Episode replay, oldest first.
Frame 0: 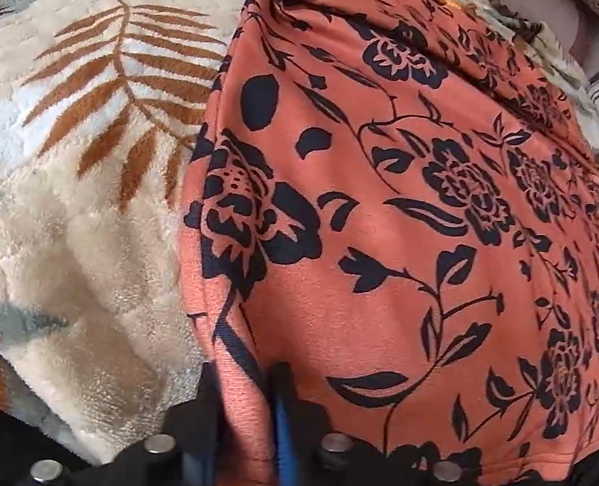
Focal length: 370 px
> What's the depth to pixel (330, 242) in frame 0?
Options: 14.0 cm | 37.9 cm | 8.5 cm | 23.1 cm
14.0 cm
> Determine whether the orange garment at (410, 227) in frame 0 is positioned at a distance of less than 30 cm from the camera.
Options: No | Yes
Yes
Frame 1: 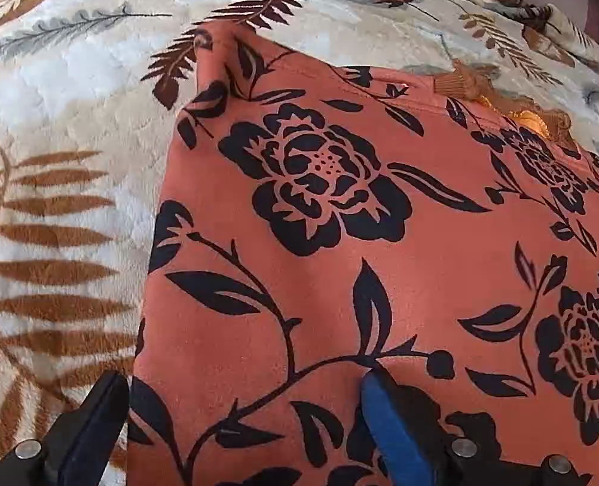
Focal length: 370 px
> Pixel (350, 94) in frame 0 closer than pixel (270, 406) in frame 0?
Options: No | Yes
No
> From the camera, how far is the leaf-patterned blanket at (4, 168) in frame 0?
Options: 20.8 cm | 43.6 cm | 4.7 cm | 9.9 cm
9.9 cm
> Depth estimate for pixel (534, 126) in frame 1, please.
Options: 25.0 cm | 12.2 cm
25.0 cm
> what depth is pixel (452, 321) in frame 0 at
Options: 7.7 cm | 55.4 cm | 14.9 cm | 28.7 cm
14.9 cm
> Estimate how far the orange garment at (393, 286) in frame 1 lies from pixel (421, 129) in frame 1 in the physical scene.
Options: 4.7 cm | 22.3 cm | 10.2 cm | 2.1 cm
10.2 cm
